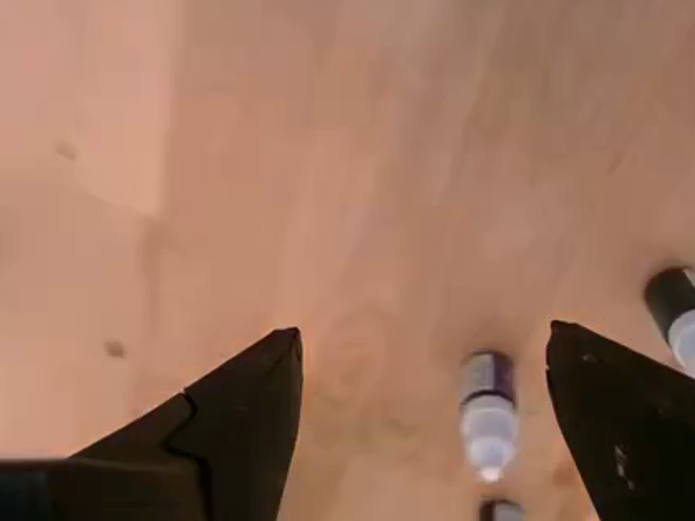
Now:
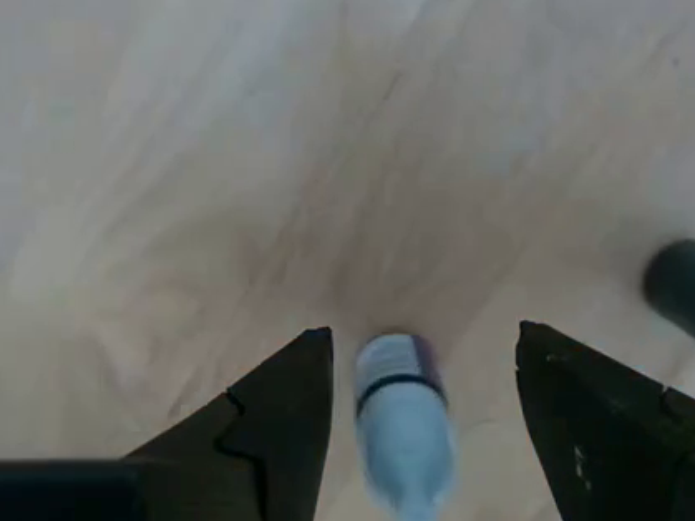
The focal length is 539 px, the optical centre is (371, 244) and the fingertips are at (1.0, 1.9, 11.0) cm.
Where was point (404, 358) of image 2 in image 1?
[484, 375]
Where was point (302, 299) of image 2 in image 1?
[421, 346]
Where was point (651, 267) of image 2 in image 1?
[650, 285]
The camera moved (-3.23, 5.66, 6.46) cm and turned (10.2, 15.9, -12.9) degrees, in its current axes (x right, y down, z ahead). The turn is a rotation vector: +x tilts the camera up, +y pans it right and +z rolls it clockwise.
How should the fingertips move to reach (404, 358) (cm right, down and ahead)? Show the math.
In image 1: (484, 375)
Lens distortion: small
Without the rotation = (484, 375) rotated by (-10.2, -15.9, 12.9) degrees = (291, 486)
Shift in y = 486 - 358 = 128 px
Pixels from centre = 486 - 244 = 242 px
Depth = (focal length * move down - pixels from centre * move ahead) / shift = (539 * 5.66 - 242 * 6.46) / 128 = (3050.74 - 1563.32) / 128 = 1487.42 / 128 = 11.6 cm
Right of the camera = (x - centre x) * depth / focal length = (404 - 371) * 11.6 / 539 = 0.7 cm
Down from the camera = (y - centre y) * depth / focal length = (358 - 244) * 11.6 / 539 = 2.5 cm
From the fingertips = (right, down, depth) - fingertips = (0.7, 2.5, 11.6) - (1.0, 1.9, 11.0) = (-0.3, 0.6, 0.6) cm
Is that point where the fingertips would close? yes
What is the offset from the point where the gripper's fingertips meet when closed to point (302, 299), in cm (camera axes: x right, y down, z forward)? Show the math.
In image 1: (421, 346)
Lens distortion: small
Without the rotation = (421, 346) rotated by (-10.2, -15.9, 12.9) degrees = (232, 445)
Shift in y = 445 - 299 = 146 px
Pixels from centre = 445 - 244 = 201 px
Depth = (focal length * move down - pixels from centre * move ahead) / shift = (539 * 5.66 - 201 * 6.46) / 146 = (3050.74 - 1298.46) / 146 = 1752.28 / 146 = 12.0 cm
Right of the camera = (x - centre x) * depth / focal length = (302 - 371) * 12.0 / 539 = -1.5 cm
Down from the camera = (y - centre y) * depth / focal length = (299 - 244) * 12.0 / 539 = 1.2 cm
From the fingertips = (right, down, depth) - fingertips = (-1.5, 1.2, 12.0) - (1.0, 1.9, 11.0) = (-2.5, -0.7, 1.0) cm
Is that point where the fingertips would close? maybe
